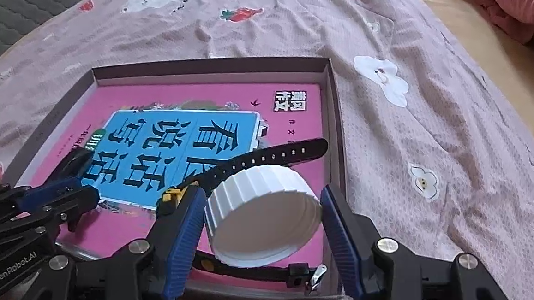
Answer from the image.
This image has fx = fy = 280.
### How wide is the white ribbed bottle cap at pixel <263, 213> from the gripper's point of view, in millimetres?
About 47 millimetres

